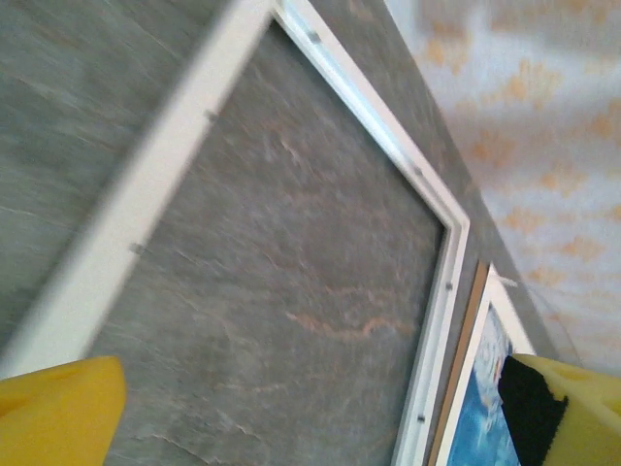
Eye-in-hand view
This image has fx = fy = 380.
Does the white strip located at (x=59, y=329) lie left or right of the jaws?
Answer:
left
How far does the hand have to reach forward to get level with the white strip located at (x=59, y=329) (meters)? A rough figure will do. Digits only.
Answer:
0.05
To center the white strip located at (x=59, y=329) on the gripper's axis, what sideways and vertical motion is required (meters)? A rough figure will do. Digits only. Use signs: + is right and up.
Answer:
[-0.10, -0.03]
